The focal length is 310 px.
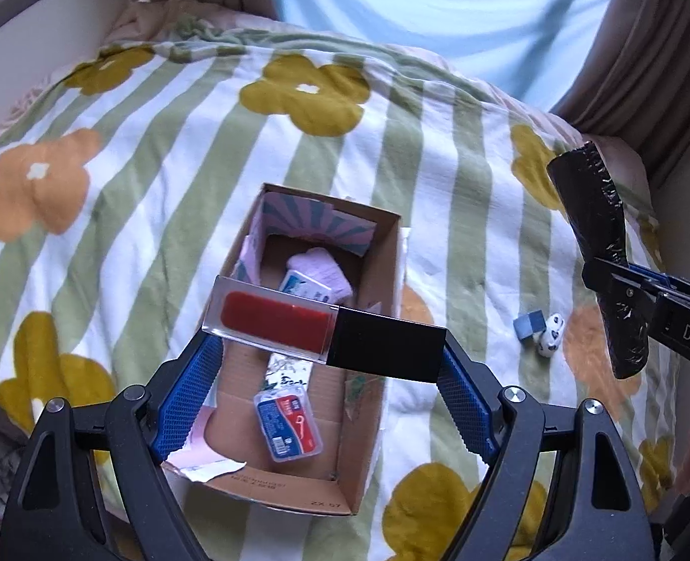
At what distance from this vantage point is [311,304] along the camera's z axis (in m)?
0.10

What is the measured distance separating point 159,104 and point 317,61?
35.7 centimetres

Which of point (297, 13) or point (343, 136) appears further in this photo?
point (297, 13)

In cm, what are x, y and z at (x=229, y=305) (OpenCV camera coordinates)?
(-3.8, 0.9, 9.6)

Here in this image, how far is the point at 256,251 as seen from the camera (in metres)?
0.35

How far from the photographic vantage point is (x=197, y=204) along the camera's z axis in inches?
15.64

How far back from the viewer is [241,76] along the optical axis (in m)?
0.53

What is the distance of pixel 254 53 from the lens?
55.6 centimetres

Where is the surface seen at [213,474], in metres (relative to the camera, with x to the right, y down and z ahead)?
(-0.107, 0.170, 0.208)

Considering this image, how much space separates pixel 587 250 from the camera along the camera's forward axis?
0.470 ft

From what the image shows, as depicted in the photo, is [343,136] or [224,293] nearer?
[224,293]

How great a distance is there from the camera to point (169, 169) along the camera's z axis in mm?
406

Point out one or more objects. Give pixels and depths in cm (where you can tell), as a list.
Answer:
- black cap [388, 344]: 10.1 cm
- small red-blue case [288, 424]: 27.9 cm
- lilac pouch [319, 267]: 36.9 cm
- open cardboard box [376, 304]

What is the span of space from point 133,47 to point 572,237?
45.21 inches

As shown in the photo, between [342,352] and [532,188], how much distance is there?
0.58 metres

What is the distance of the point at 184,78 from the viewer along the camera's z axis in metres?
0.51

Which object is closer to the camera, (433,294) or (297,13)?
(433,294)

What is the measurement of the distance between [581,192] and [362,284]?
0.28 meters
